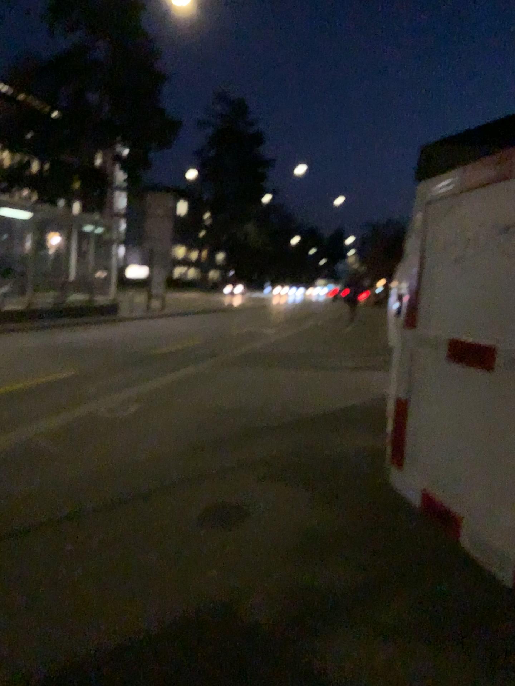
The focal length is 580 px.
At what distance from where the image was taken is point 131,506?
11.2 feet

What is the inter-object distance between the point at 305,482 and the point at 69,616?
209 cm

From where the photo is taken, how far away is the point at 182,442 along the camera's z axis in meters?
4.82

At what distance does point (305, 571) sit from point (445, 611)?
647 millimetres

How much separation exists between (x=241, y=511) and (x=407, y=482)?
1.19m

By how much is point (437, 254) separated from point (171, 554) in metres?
2.35

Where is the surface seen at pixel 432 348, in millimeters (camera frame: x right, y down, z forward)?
(1101, 81, 3623)

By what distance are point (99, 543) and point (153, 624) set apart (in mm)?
761

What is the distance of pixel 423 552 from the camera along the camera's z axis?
306 centimetres

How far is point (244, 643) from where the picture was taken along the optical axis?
7.18ft

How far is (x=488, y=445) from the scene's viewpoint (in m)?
2.94

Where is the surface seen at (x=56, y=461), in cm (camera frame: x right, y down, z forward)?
(-144, 90, 415)

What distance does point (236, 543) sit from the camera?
9.92 feet

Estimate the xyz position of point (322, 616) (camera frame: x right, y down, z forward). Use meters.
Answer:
(0.27, 1.17, 2.40)

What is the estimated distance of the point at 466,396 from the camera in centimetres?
317

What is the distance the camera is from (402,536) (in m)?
3.24

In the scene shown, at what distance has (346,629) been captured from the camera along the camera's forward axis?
231 cm
